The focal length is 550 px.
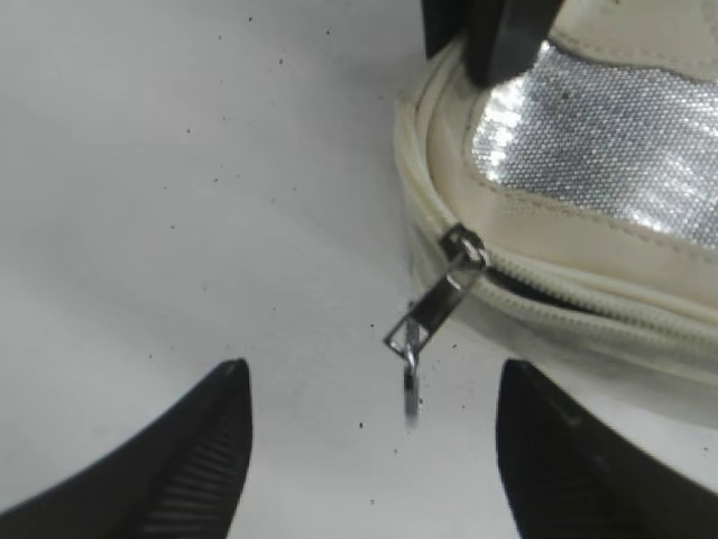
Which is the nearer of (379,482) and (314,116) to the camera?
(379,482)

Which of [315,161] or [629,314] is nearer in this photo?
[629,314]

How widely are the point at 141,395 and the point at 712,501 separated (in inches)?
9.42

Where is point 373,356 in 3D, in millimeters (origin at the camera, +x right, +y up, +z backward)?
(6, -48, -250)

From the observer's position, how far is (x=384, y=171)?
0.270 metres

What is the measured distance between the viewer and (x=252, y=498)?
242mm

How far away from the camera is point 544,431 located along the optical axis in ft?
0.300

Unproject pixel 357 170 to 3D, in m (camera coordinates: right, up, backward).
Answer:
(-0.001, 0.040, -0.271)

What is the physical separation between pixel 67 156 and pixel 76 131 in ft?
0.046

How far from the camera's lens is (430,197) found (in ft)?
0.381

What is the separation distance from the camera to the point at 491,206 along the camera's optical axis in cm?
11.6

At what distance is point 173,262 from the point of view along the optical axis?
0.269 m

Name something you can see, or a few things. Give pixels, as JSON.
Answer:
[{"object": "small ring", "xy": [411, 387]}]

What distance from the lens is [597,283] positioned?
11.2 centimetres

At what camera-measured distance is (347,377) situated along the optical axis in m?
0.249

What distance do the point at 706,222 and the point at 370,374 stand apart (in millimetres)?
161

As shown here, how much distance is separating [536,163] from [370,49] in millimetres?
187

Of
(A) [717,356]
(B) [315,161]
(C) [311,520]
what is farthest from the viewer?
(B) [315,161]
